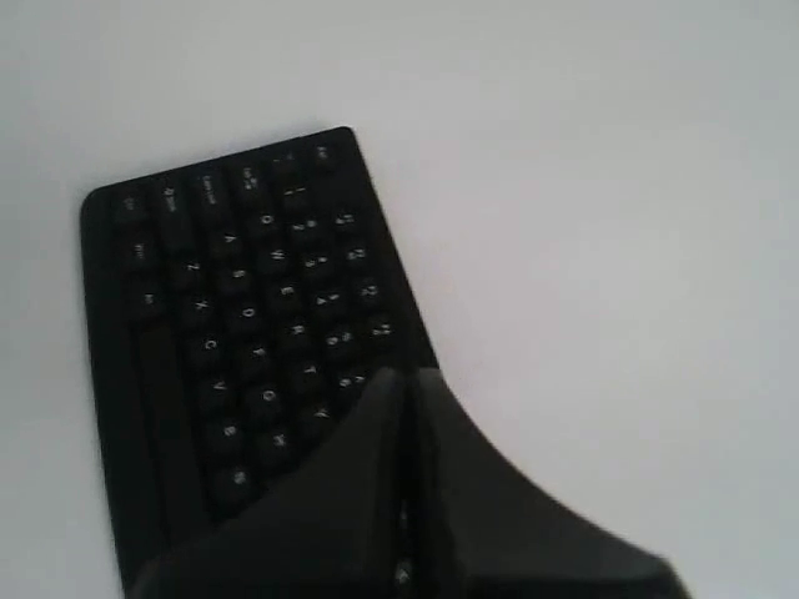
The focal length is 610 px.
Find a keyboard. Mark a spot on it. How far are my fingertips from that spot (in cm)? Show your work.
Where the fingertips would meet: pixel (406, 446), depth ≈ 12.0 cm
Keyboard: pixel (247, 292), depth ≈ 27.8 cm
Forward = object depth - fingertip depth = 27.8 - 12.0 = 15.8 cm
Right of the fingertips ≈ -7.0 cm
Down from the fingertips ≈ -2.5 cm
Distance = √(forward² + right² + down²) = √(15.8² + (-7.0)² + (-2.5)²) = 17.5 cm
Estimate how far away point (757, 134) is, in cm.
34.5
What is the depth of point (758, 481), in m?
0.28
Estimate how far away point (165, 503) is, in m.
0.24
